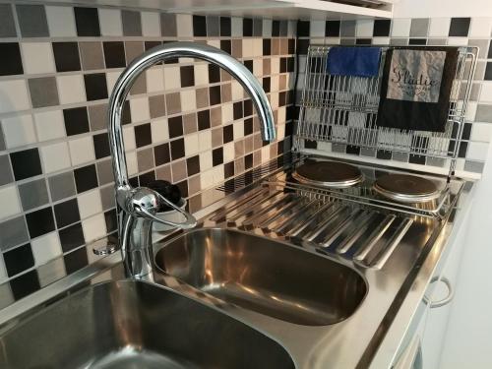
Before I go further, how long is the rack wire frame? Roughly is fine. ~0.4 meters.
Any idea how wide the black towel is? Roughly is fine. ~0.2 meters.
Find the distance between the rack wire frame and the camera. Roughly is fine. ~1.7 meters.
